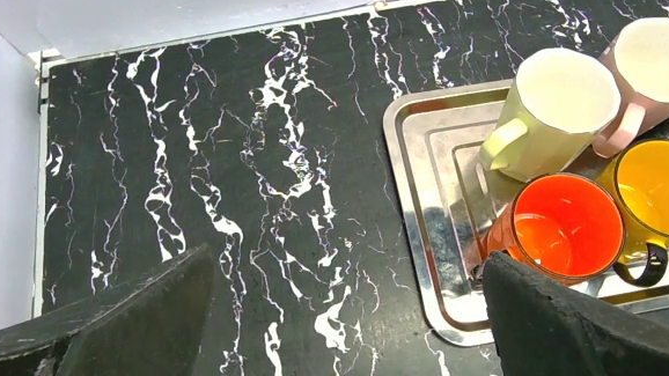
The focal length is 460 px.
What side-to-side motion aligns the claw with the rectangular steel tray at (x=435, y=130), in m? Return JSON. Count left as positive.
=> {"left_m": -0.088}
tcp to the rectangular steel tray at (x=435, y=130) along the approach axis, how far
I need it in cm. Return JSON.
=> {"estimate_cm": 28.5}
